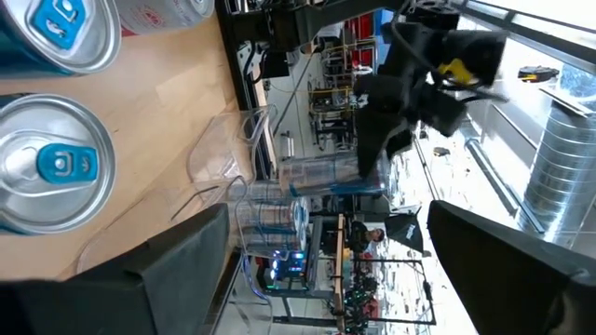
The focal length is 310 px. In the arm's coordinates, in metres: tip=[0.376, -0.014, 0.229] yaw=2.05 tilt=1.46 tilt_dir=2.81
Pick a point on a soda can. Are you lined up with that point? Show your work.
Soda can: at (323, 175)
Going straight down, the gripper lands at: (85, 226)
Offset right in the image ≈ 0.262 m
Offset up in the image ≈ 0.118 m
Image right, in the arm's axes = (cos(yaw), sin(yaw)) = (cos(2.05), sin(2.05)) = (-0.461, 0.887)
Image up, in the arm's axes = (-sin(yaw), cos(yaw)) = (-0.887, -0.461)
Move = offset right × image right + offset up × image up = 0.262 × (-0.461, 0.887) + 0.118 × (-0.887, -0.461) = (-0.225, 0.178) m
New position = tip + move = (0.376, -0.014) + (-0.225, 0.178) = (0.151, 0.164) m
Length of the move = √((-0.225)² + 0.178²) = 0.287 m
Lined up (within 0.02 m)? 0.287 ≥ 0.02, so no
